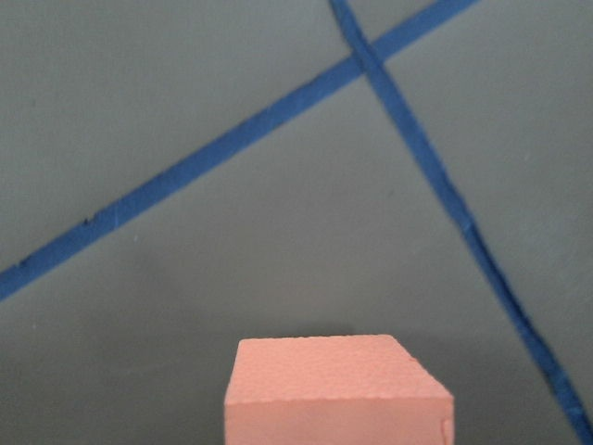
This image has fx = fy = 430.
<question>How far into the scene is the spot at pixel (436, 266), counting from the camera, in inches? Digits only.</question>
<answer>8.2</answer>
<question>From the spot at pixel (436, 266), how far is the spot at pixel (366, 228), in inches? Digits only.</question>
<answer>1.5</answer>
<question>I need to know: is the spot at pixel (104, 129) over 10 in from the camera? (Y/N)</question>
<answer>N.</answer>
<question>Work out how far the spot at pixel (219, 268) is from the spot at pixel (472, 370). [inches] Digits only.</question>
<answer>5.1</answer>
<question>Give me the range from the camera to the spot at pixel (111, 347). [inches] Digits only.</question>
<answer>7.7</answer>
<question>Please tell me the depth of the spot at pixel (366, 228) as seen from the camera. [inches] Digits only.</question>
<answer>8.1</answer>
